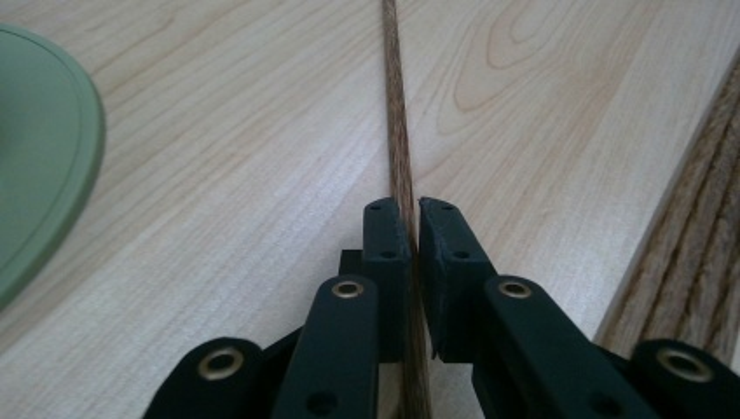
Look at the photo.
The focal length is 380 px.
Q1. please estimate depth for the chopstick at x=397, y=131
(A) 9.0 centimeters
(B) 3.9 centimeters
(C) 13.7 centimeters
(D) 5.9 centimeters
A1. (C) 13.7 centimeters

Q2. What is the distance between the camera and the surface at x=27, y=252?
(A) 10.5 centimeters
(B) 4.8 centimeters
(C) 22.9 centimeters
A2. (A) 10.5 centimeters

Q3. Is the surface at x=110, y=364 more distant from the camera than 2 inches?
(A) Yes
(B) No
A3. (A) Yes

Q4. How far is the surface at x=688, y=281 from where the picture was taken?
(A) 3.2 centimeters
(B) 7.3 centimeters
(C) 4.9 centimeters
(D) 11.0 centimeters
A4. (D) 11.0 centimeters

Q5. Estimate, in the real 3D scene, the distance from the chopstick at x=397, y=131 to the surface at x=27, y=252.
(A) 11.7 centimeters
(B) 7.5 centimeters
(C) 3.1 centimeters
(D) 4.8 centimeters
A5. (A) 11.7 centimeters

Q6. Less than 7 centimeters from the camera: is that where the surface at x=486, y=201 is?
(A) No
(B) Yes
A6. (A) No

